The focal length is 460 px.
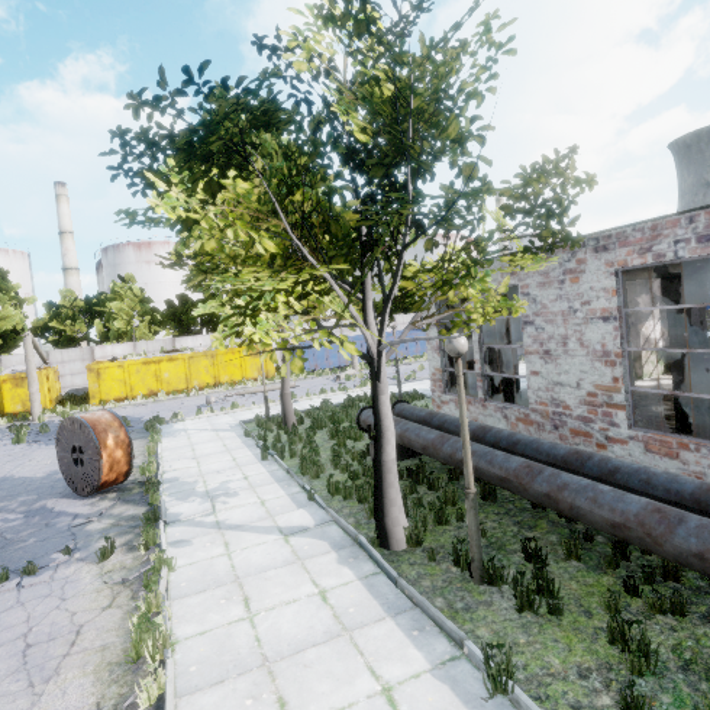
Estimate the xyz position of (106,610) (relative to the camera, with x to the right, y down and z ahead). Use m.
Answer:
(-3.60, 3.69, 6.86)

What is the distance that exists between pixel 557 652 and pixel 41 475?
14979 mm

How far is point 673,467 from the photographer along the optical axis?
27.8 feet

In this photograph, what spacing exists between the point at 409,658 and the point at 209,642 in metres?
2.51

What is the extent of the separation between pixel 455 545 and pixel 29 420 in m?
26.8

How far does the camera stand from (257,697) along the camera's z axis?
16.4 ft

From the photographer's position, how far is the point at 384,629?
586 cm

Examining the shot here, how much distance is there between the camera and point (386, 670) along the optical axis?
5210 mm

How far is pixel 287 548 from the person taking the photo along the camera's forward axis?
8177mm

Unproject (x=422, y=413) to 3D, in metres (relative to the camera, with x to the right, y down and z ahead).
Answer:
(1.72, 1.48, 11.96)

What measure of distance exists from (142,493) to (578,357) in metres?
10.9

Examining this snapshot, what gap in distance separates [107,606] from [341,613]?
3.54m

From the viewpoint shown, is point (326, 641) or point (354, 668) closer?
point (354, 668)

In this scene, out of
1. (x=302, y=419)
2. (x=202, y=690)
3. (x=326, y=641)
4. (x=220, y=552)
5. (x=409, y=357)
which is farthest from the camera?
(x=409, y=357)

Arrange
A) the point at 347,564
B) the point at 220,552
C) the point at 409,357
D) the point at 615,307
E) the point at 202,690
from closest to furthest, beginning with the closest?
the point at 202,690
the point at 347,564
the point at 220,552
the point at 615,307
the point at 409,357

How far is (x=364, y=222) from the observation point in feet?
17.4

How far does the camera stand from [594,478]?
23.7 ft

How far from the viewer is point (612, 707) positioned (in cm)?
448

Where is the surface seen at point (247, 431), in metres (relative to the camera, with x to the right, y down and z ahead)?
(-3.83, 2.67, 16.57)

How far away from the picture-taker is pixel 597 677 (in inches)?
190

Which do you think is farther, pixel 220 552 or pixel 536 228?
pixel 220 552

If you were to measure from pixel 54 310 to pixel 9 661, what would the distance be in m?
36.8
